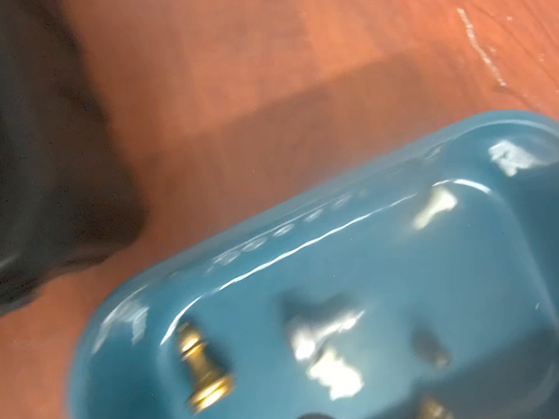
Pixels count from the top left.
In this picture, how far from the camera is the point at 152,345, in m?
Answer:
It's about 0.214 m away.
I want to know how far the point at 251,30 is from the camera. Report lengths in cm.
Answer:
Approximately 23.7 cm.
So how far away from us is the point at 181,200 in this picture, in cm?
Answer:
Looks like 22.8 cm.
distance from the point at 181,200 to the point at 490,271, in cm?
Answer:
Estimated: 18.5 cm.
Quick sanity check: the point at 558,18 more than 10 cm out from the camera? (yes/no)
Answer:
Yes
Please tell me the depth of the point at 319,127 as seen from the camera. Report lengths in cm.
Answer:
22.6 cm, roughly.
